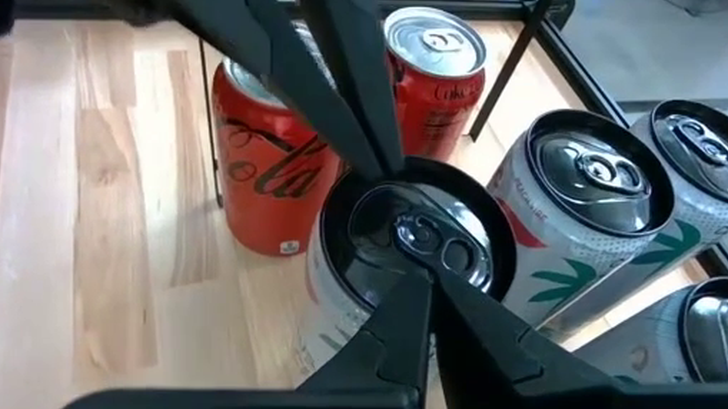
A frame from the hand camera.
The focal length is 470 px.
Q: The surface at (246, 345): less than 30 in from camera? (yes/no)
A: yes
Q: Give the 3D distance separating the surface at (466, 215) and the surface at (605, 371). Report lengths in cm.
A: They're about 7.0 cm apart.
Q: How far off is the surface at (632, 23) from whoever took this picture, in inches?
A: 94.5 in or so.
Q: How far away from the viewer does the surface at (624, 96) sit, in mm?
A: It's about 1990 mm away.
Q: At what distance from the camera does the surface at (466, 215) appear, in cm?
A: About 13.0 cm.
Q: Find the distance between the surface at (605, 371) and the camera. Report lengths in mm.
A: Approximately 141 mm.
